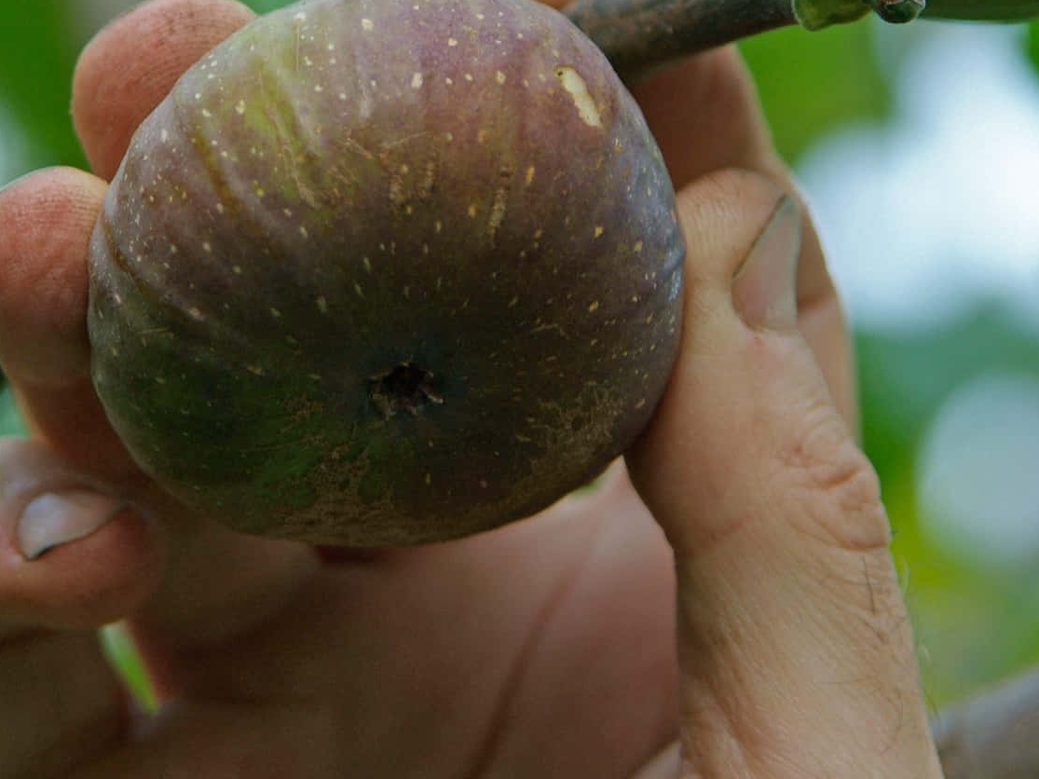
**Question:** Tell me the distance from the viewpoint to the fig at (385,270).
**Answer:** 21.0 cm

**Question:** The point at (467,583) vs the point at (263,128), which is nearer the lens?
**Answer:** The point at (263,128)

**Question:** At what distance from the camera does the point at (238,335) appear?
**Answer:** 21.3 cm

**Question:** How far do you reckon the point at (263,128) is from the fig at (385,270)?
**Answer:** 1.6 cm

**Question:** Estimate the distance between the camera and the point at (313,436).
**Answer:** 21.8 cm

